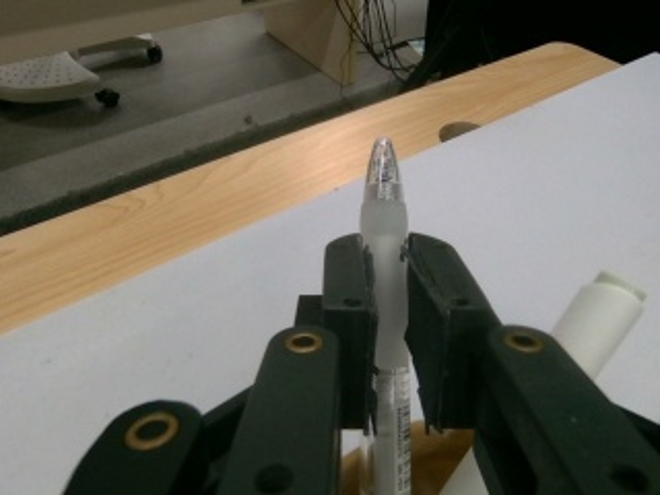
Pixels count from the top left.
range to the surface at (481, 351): 71mm
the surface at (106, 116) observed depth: 1500mm
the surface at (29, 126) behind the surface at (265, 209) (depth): 1136mm
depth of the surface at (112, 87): 1623mm
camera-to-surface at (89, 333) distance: 219mm
